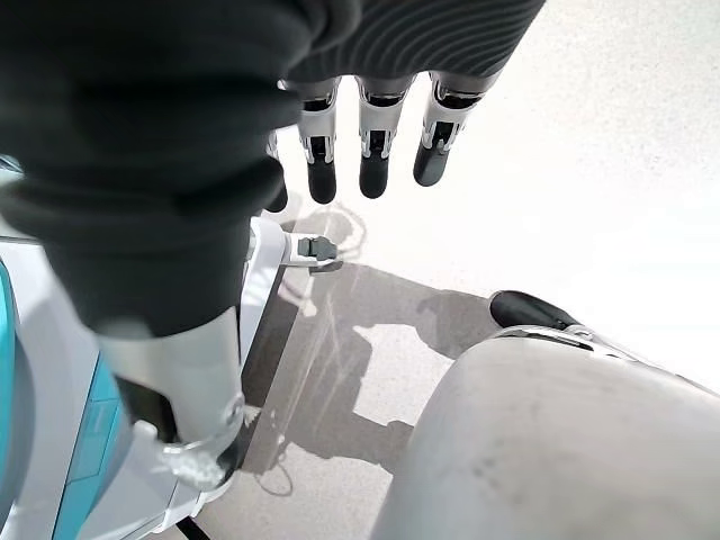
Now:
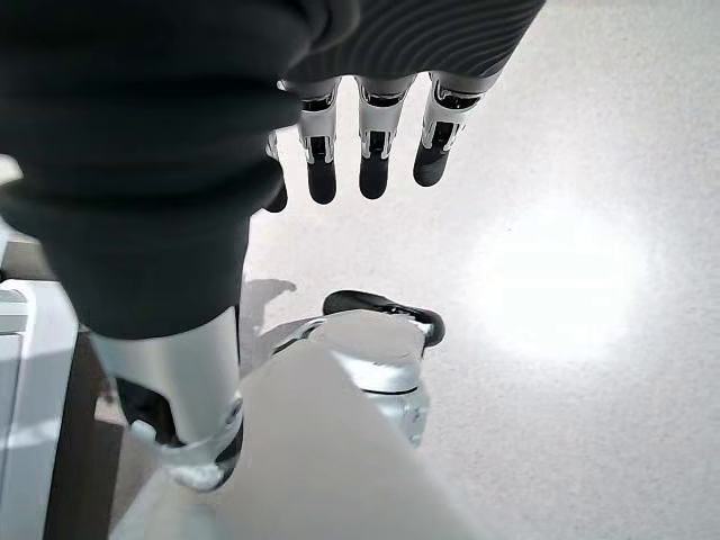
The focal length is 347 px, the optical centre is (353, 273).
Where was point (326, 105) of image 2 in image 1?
on the gripper
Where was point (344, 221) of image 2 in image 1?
[532, 221]
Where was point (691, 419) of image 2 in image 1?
out of view
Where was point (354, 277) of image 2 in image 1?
[526, 282]
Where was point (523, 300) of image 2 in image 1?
out of view
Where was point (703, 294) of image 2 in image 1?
out of view
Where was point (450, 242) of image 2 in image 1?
[657, 277]
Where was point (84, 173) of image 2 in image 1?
on the gripper
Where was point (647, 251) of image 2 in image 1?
out of view
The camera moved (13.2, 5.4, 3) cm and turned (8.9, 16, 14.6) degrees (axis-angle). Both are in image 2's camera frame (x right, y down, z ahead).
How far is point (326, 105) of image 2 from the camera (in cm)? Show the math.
In image 1: it moves with the camera, so can't triangulate
Depth: about 13.0 cm
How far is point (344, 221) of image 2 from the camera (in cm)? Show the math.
In image 1: (532, 221)
Lens distortion: small
Corrected for the turn = (532, 221) rotated by (-8.9, -16, -14.6) degrees = (411, 250)
Parallax in x = 411 - 344 = 67 px
Pixels from centre = 411 - 353 = 58 px
Depth = (focal length * move right - pixels from centre * move ahead) / parallax = (347 * 13.2 - 58 * 3) / 67 = (4580.4 - 174) / 67 = 4406.4 / 67 = 65.8 cm
